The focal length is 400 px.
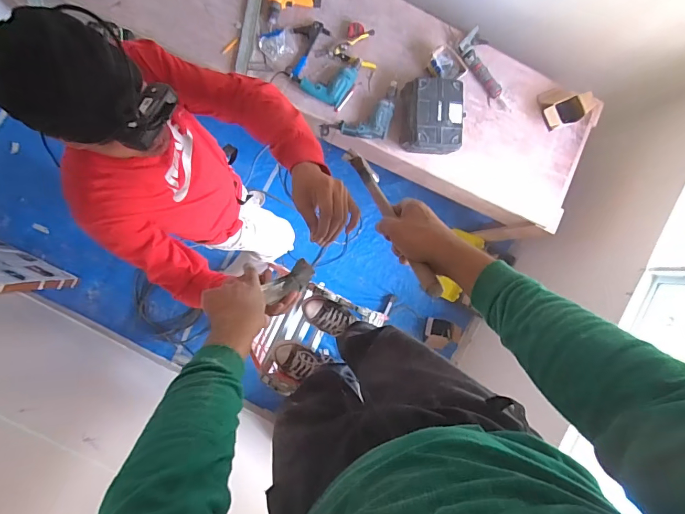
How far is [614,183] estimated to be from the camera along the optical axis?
1.74m

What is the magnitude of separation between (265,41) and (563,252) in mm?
1432

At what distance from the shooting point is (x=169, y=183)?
2.929 ft

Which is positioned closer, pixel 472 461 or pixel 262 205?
pixel 472 461

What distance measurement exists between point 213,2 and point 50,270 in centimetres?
136.3

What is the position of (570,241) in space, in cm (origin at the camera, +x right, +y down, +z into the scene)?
(93.1, -6.5, 164.4)

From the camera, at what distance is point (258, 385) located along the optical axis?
1134 millimetres

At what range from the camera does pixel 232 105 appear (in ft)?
2.54

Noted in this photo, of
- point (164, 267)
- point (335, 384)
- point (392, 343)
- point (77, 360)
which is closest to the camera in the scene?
point (392, 343)

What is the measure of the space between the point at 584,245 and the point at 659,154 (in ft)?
1.70

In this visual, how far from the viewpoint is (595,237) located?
1.56 meters

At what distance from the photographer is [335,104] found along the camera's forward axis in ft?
4.95

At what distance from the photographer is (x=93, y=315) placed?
1.97 meters

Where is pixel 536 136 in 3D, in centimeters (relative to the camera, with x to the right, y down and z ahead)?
(80.0, -49.9, 166.4)

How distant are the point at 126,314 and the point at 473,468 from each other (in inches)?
87.91

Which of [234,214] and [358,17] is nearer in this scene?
[234,214]

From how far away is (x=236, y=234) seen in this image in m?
1.30

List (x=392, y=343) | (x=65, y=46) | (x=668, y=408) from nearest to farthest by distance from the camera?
(x=668, y=408), (x=65, y=46), (x=392, y=343)

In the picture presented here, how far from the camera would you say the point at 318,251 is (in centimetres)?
220.8

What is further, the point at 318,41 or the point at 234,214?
the point at 318,41

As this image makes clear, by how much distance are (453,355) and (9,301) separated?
1943 millimetres

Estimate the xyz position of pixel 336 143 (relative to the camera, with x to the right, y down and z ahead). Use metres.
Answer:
(-0.023, -0.479, 1.706)

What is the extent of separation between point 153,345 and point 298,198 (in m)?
1.77
